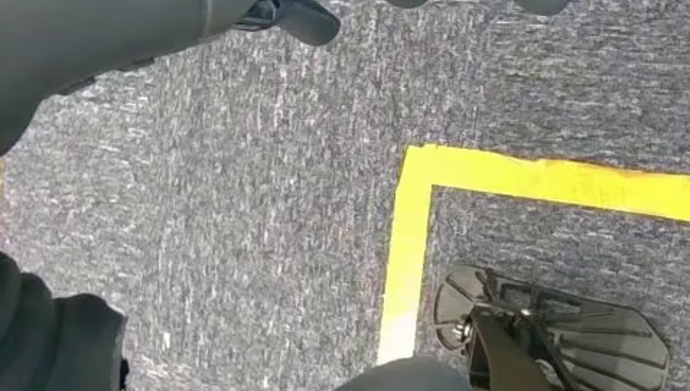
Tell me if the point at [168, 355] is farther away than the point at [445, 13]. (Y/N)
Y

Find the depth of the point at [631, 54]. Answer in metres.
I'd estimate 0.489 meters.

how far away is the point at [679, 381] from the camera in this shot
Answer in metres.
0.495 meters from the camera.

